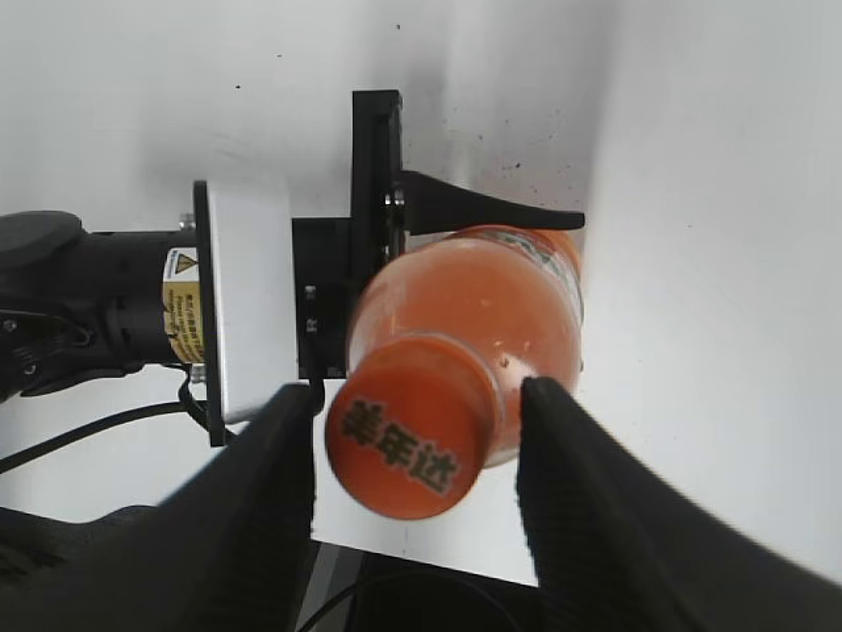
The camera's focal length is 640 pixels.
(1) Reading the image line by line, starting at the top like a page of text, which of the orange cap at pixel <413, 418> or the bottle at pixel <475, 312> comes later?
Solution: the orange cap
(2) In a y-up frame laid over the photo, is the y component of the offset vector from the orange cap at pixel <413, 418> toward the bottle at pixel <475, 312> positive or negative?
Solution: positive
